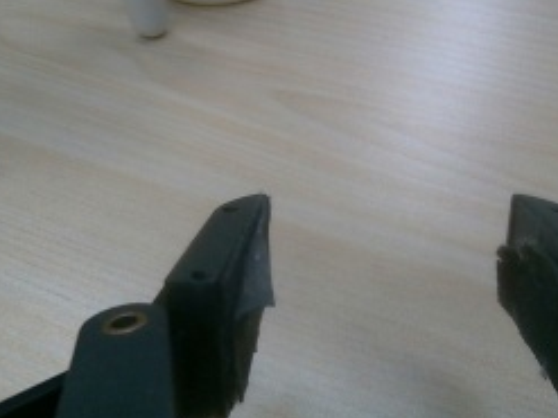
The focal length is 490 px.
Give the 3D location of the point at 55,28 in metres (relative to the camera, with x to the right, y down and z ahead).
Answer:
(-0.111, -0.091, 0.260)

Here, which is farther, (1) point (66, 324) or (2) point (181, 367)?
(1) point (66, 324)

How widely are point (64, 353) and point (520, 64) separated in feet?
0.703

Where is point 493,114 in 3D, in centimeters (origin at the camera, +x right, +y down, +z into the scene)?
(8.9, -3.9, 19.3)

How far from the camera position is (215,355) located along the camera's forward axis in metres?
0.071

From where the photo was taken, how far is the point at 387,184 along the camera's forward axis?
0.560ft

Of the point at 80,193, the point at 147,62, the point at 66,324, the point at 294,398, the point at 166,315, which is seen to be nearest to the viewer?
the point at 166,315

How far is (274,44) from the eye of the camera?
0.239 metres

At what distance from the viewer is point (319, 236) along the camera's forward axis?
158mm

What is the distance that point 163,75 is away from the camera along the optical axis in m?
0.226

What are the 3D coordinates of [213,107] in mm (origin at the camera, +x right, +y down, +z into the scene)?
(-26, -42, 207)

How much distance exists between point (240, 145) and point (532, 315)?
0.129m

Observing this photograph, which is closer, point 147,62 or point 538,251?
point 538,251

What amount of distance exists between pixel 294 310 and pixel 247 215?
5.9 centimetres

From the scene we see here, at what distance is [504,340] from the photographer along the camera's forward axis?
0.128m

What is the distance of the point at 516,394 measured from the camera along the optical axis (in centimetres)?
11.9

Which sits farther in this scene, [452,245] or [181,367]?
[452,245]

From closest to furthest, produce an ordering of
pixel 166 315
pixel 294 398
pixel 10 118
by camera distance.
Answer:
pixel 166 315 < pixel 294 398 < pixel 10 118

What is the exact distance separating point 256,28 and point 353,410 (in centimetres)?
19.4

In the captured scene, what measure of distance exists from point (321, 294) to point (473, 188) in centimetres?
6.8

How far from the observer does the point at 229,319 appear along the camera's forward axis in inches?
2.81

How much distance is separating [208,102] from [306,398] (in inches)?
5.15

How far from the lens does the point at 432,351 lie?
0.421 feet
